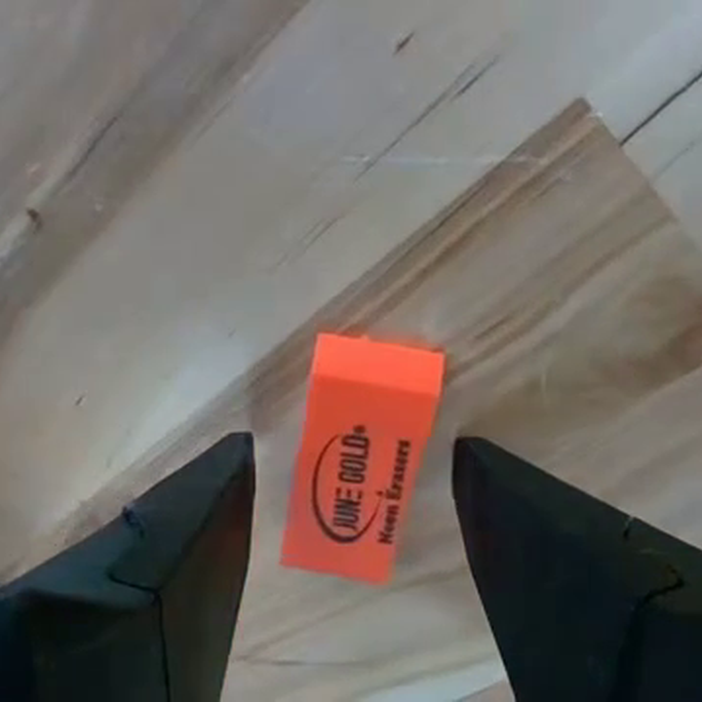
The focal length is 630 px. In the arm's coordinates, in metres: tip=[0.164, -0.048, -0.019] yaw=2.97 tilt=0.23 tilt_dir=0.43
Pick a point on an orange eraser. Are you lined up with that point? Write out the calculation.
Orange eraser: at (369, 400)
Spot straight below the gripper: (369, 466)
Offset right in the image ≈ 0.000 m
Offset up in the image ≈ 0.014 m
Image right, in the arm's axes = (cos(yaw), sin(yaw)) = (cos(2.97), sin(2.97)) = (-0.985, 0.171)
Image up, in the arm's axes = (-sin(yaw), cos(yaw)) = (-0.171, -0.985)
Move = offset right * image right + offset up * image up = 0.000 * (-0.985, 0.171) + 0.014 * (-0.171, -0.985) = (-0.002, -0.014) m
Target = tip + move = (0.164, -0.048) + (-0.002, -0.014) = (0.162, -0.062) m
Length of the move = sqrt((-0.002)^2 + (-0.014)^2) = 0.014 m
Lined up (within 0.02 m)? 0.014 < 0.02, so yes
